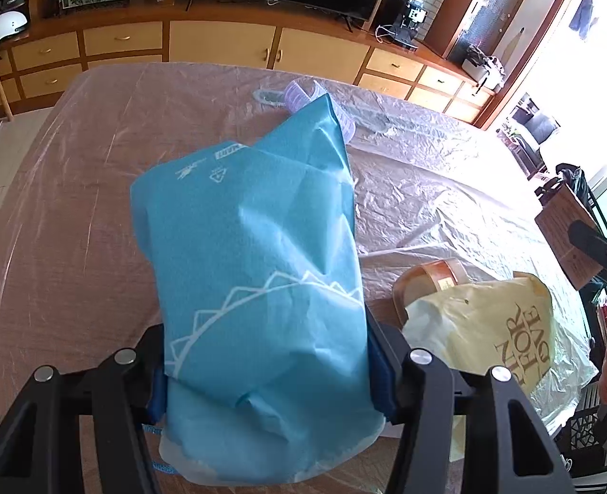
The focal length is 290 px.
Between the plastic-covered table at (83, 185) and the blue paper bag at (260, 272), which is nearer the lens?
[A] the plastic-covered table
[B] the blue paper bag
B
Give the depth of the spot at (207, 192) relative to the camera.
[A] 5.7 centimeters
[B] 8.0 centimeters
B
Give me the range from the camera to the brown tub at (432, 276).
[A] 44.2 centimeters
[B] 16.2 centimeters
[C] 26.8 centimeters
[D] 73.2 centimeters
B
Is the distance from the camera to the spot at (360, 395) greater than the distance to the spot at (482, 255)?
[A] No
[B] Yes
A
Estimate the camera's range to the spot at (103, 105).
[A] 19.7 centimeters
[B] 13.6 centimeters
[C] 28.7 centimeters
A
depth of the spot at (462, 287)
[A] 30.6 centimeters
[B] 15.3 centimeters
B
